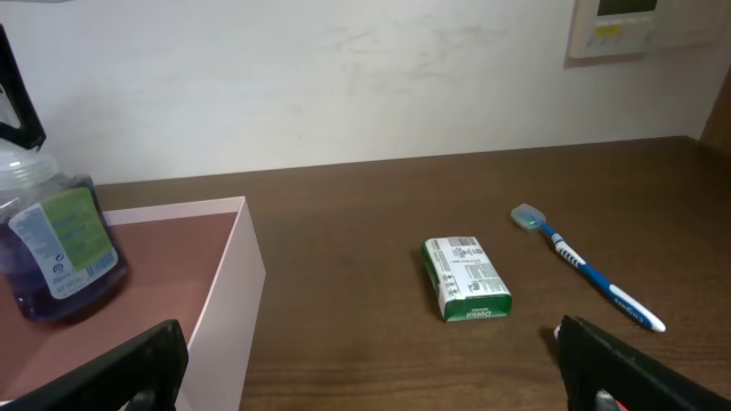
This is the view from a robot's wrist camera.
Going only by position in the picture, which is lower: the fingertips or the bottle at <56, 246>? In the picture, the fingertips appear lower than the bottle at <56, 246>.
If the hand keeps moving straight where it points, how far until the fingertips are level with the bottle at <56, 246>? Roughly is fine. I'd say 16 centimeters.
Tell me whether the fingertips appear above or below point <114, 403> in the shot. In the shot, the fingertips are above point <114, 403>.
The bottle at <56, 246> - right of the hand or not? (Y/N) N
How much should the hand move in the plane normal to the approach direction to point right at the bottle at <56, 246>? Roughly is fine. The gripper should go 22 centimeters left and 7 centimeters down.
